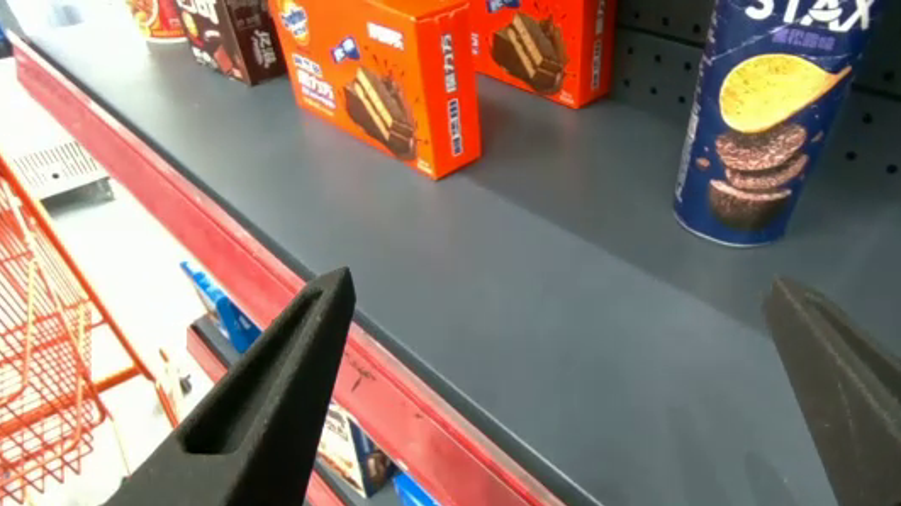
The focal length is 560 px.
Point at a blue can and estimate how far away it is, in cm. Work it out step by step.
Pixel: (784, 48)
Endpoints: (697, 86), (826, 129)
Span in pixels = sqrt((826 - 697)^2 + (129 - 86)^2) = 136 px
True span ≈ 6.9 cm
Distance = focal length * true span / span in pixels = 560 * 6.9 / 136 = 28.4 cm
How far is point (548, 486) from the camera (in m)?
0.236
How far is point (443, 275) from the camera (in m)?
0.324
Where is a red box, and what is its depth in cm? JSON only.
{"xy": [377, 51], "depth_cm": 35.8}
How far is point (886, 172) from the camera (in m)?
0.383
